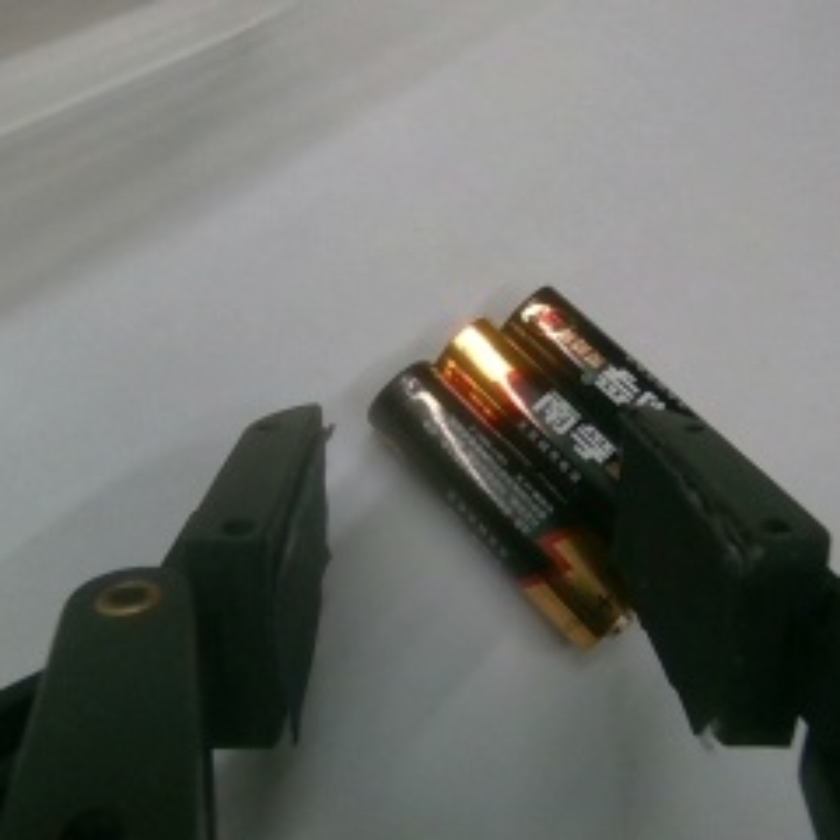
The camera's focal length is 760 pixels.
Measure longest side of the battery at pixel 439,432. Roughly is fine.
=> ~5cm
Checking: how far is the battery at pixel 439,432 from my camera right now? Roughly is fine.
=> ~12cm
